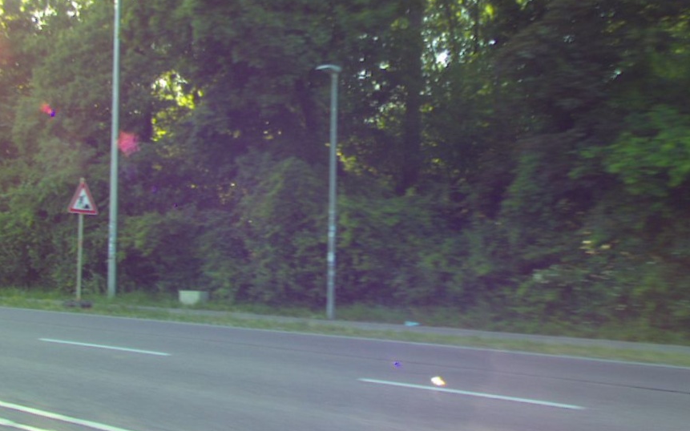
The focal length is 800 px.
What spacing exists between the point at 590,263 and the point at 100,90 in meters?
17.5

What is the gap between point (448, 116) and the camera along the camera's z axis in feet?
88.0

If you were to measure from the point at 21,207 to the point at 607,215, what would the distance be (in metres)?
19.7

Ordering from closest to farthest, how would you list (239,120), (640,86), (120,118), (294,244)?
(640,86) → (294,244) → (239,120) → (120,118)

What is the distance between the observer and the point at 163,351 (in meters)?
11.0

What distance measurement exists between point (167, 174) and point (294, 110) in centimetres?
499

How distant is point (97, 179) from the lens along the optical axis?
24694 mm

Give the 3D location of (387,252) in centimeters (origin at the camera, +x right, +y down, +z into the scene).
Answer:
(88, 79, 1795)

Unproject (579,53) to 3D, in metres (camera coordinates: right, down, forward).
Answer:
(4.18, -2.86, 15.47)

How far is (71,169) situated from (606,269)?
1750 cm

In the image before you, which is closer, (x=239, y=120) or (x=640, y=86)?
(x=640, y=86)

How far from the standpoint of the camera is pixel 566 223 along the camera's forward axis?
1685 centimetres

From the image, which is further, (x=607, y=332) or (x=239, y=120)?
(x=239, y=120)

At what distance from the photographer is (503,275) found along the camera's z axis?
17.0 m

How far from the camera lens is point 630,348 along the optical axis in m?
13.1

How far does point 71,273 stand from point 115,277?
198 cm

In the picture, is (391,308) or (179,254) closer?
(391,308)

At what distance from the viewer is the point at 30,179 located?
27233 mm

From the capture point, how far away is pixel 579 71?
15477mm

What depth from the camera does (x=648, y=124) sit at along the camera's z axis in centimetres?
1589

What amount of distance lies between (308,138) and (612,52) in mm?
9535

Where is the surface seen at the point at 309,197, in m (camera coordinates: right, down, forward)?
(-0.89, -0.42, 19.32)

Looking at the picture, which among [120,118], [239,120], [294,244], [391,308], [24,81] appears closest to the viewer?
[391,308]
